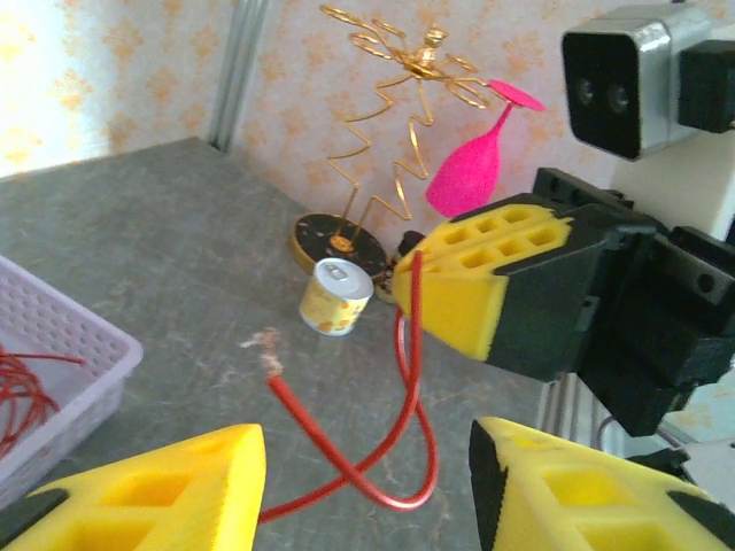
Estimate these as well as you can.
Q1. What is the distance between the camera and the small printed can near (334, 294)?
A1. Approx. 520 millimetres

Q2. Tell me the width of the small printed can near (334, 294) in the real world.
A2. Approx. 73 millimetres

